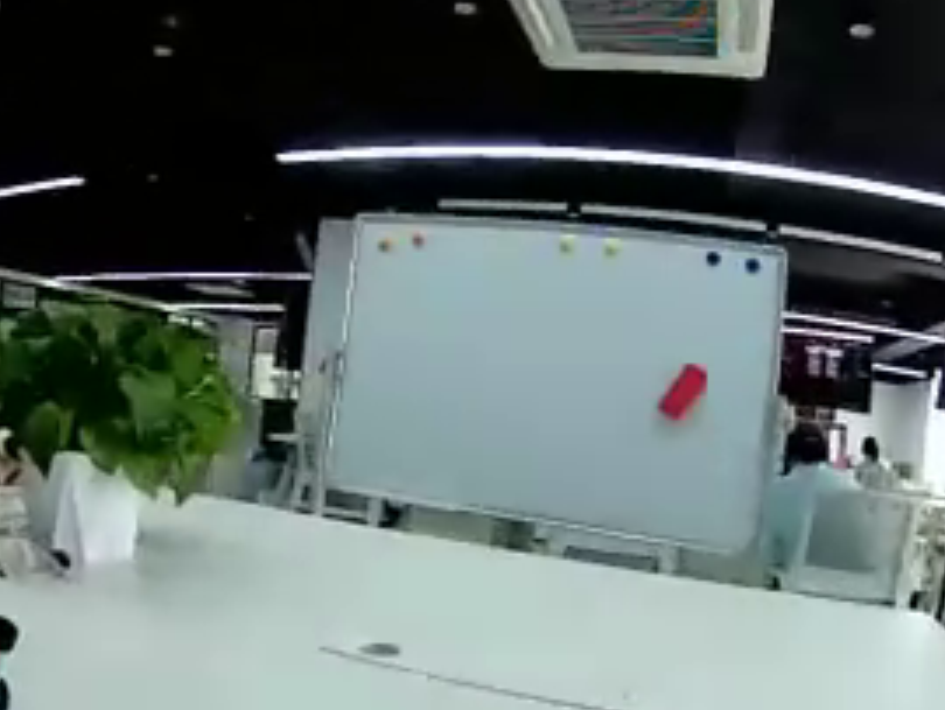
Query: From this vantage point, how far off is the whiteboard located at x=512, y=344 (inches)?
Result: ~56.1 in
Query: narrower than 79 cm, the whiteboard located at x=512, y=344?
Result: yes
